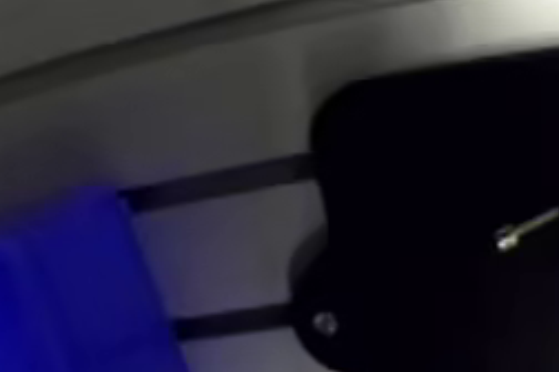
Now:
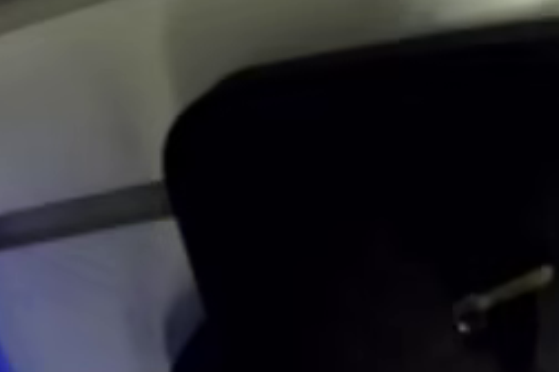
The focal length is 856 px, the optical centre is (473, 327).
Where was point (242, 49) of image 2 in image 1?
[358, 67]
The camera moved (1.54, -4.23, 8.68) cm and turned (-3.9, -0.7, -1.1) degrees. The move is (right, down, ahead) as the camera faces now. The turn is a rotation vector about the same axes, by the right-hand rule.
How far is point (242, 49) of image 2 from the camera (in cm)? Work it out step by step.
Same point in image 1: (358, 67)
Lens distortion: too large to triangulate
Estimated depth ≈ 15.9 cm
